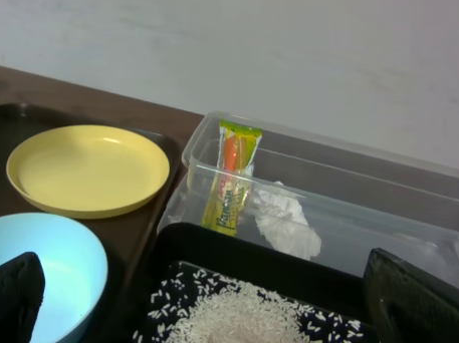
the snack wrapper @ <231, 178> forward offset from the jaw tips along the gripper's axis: 0.20m
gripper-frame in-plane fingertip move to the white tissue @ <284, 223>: right: 0.09m, down: 0.12m
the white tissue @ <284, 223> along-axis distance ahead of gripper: 0.20m
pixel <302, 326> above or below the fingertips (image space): below
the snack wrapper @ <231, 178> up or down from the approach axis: down
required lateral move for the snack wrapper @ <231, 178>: right
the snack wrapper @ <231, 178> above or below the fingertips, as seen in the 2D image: above
